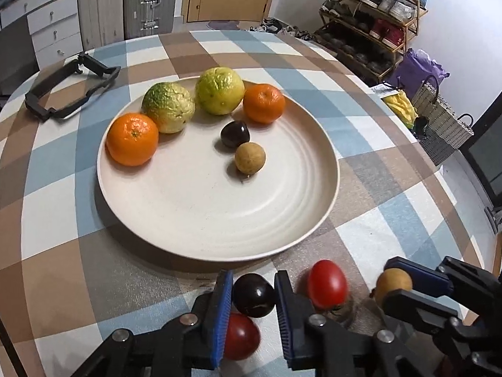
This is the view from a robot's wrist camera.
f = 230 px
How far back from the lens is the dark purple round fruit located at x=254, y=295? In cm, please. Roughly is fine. 11 cm.
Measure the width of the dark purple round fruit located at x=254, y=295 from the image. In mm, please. 26 mm.
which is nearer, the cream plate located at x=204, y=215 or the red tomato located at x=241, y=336 The red tomato.
